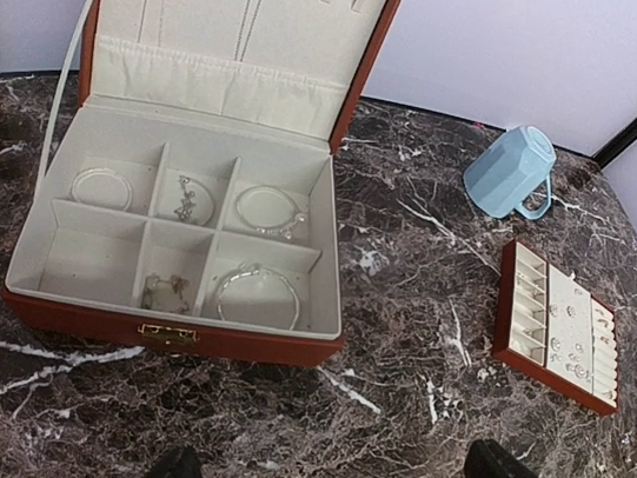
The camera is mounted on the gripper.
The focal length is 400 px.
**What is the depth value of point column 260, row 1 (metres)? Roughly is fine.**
0.27

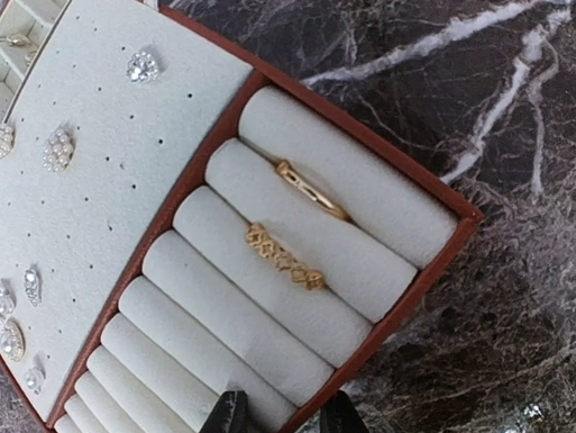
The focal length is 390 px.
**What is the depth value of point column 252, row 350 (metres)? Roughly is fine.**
0.09

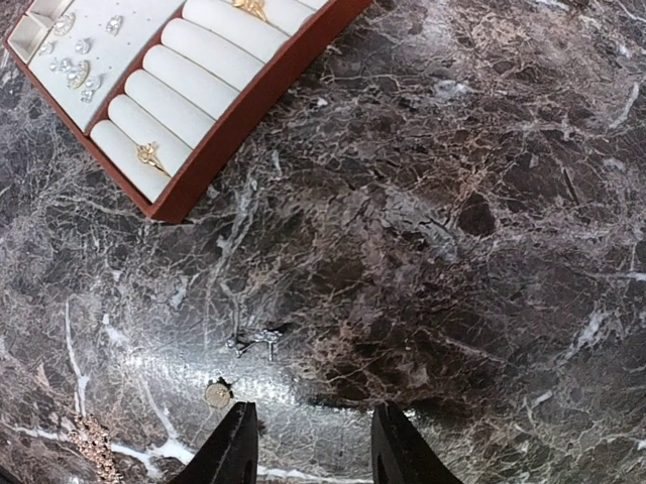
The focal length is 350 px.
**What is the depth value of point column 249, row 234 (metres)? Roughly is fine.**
0.14

